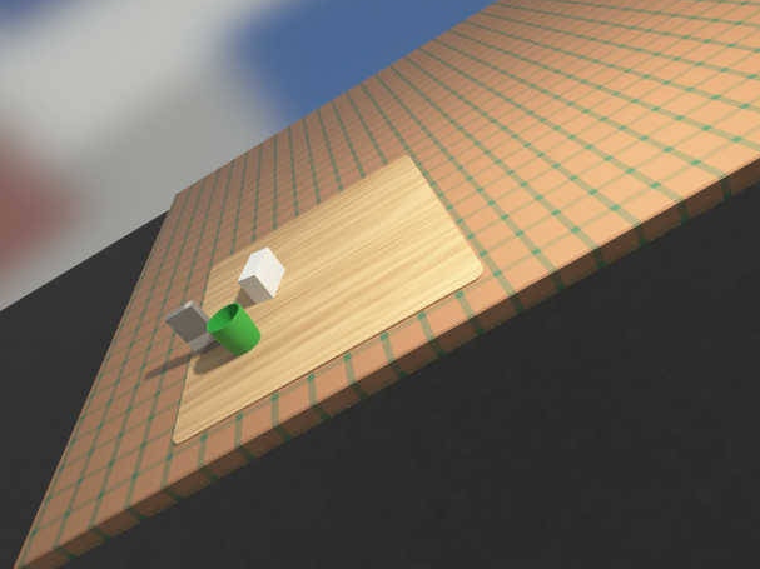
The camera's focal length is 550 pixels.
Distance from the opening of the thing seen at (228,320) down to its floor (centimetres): 4.2
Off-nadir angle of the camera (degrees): 59
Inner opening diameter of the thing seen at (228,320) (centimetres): 4.3
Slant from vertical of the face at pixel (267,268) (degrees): 1
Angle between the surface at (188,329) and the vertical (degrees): 0
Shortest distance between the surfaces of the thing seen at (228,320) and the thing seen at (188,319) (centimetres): 2.2
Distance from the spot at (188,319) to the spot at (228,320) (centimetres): 4.9
